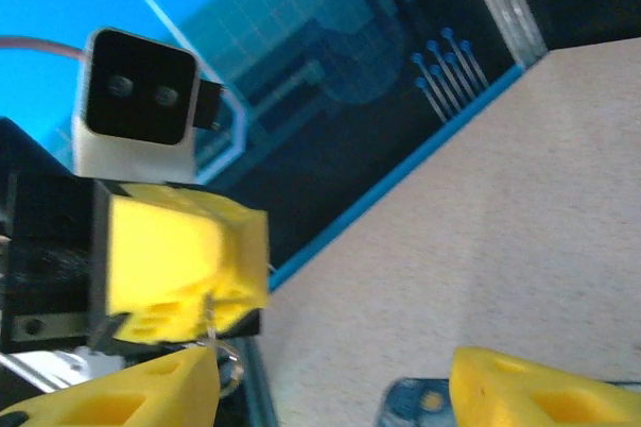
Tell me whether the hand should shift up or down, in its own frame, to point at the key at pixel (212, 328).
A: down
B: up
A
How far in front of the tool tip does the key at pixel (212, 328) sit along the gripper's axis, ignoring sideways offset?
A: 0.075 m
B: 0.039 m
B
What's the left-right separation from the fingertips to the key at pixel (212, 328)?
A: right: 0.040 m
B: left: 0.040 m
B
